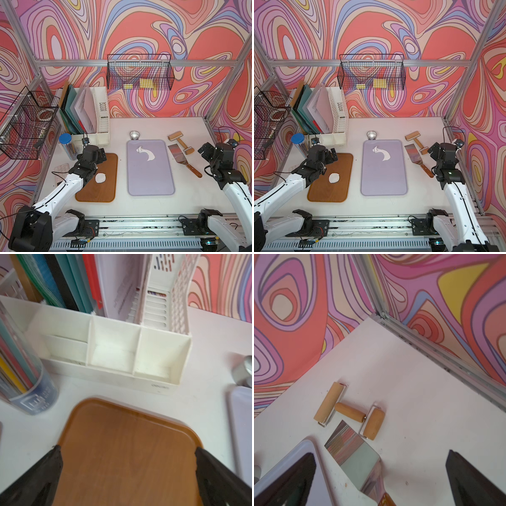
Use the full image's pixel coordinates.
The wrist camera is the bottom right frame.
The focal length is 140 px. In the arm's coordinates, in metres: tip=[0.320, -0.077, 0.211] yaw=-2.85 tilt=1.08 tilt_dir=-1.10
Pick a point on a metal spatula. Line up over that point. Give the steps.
Metal spatula: at (356, 450)
Where the gripper would land: (420, 474)
Gap right in the image ≈ -0.136 m
Gap up in the image ≈ 0.043 m
Image right, in the arm's axes = (cos(yaw), sin(yaw)) = (cos(-2.85), sin(-2.85)) = (-0.958, -0.287)
Image up, in the arm's axes = (-sin(yaw), cos(yaw)) = (0.287, -0.958)
Move = gap right × image right + gap up × image up = -0.136 × (-0.958, -0.287) + 0.043 × (0.287, -0.958) = (0.143, -0.002) m
New position = tip + move = (0.320, -0.077) + (0.143, -0.002) = (0.463, -0.079) m
Length of the move = √(0.143² + (-0.002)²) = 0.143 m
Lined up before the move (within 0.02 m)? 0.143 ≥ 0.02, so no
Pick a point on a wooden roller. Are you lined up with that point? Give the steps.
Wooden roller: at (349, 414)
Where the gripper would land: (420, 474)
Gap right in the image ≈ -0.151 m
Gap up in the image ≈ 0.115 m
Image right, in the arm's axes = (cos(yaw), sin(yaw)) = (cos(-2.85), sin(-2.85)) = (-0.958, -0.287)
Image up, in the arm's axes = (-sin(yaw), cos(yaw)) = (0.287, -0.958)
Move = gap right × image right + gap up × image up = -0.151 × (-0.958, -0.287) + 0.115 × (0.287, -0.958) = (0.178, -0.067) m
New position = tip + move = (0.320, -0.077) + (0.178, -0.067) = (0.498, -0.144) m
Length of the move = √(0.178² + (-0.067)²) = 0.190 m
Lined up (within 0.02 m)? 0.190 ≥ 0.02, so no
